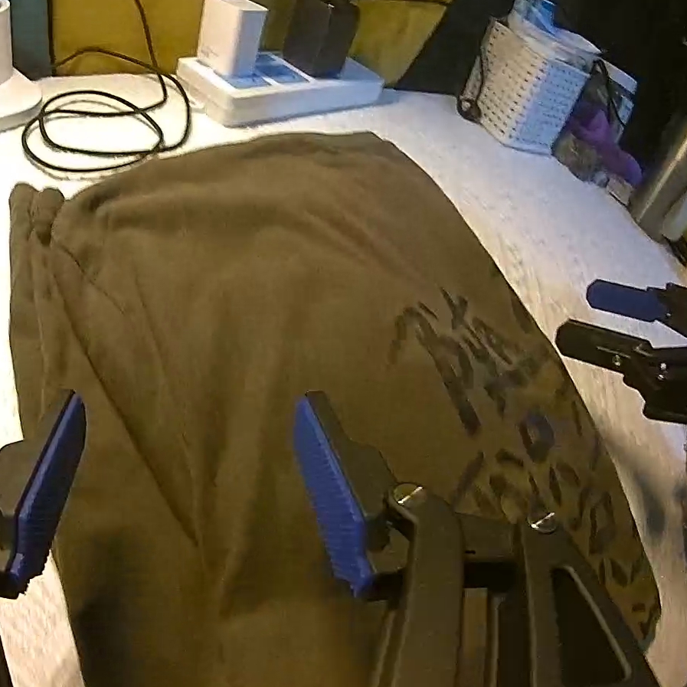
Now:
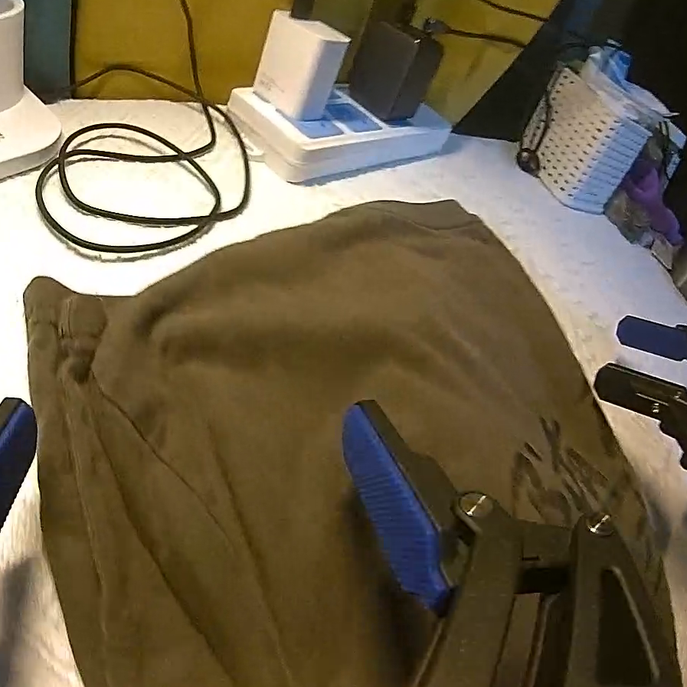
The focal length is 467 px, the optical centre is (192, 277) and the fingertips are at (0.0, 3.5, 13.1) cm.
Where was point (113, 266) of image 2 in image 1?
[77, 182]
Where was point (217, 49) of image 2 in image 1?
[166, 30]
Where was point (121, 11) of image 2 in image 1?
[86, 5]
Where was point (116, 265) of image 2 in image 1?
[79, 181]
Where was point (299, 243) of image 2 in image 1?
[214, 156]
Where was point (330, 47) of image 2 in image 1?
[250, 15]
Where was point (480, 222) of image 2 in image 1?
[392, 145]
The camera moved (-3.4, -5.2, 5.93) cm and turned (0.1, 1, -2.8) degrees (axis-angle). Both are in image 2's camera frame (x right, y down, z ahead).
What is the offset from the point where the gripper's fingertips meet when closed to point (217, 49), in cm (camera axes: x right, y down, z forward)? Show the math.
Same point in image 1: (166, 30)
Lens distortion: too large to triangulate
Estimated depth ≈ 27.8 cm
Right of the camera ≈ 1.6 cm
Down from the camera ≈ -14.9 cm
Offset = (right, down, depth) − fingertips = (1.6, -14.9, 27.8) − (0.0, 3.5, 13.1) = (1.6, -18.4, 14.7) cm
Would the fingertips close on that exact spot? no
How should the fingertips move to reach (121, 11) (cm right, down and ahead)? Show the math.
Same point in image 1: (86, 5)
Lens distortion: too large to triangulate
Estimated depth ≈ 25.1 cm
Right of the camera ≈ -4.4 cm
Down from the camera ≈ -16.4 cm
Offset = (right, down, depth) − fingertips = (-4.4, -16.4, 25.1) − (0.0, 3.5, 13.1) = (-4.4, -19.9, 12.0) cm
Would the fingertips close on that exact spot? no
